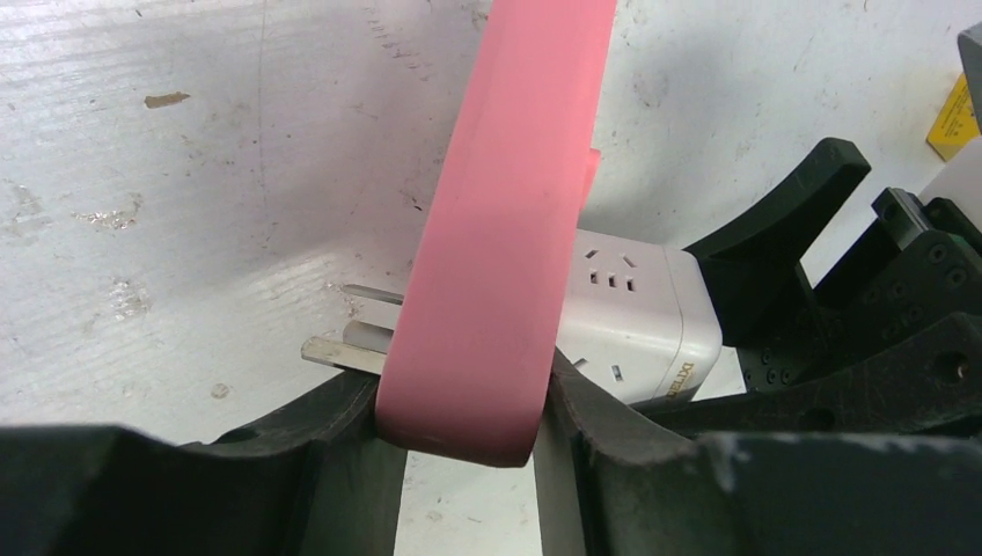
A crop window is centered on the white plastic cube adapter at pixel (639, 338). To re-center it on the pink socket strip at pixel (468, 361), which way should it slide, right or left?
left

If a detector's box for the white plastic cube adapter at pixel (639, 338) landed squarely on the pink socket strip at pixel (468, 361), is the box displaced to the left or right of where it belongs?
left

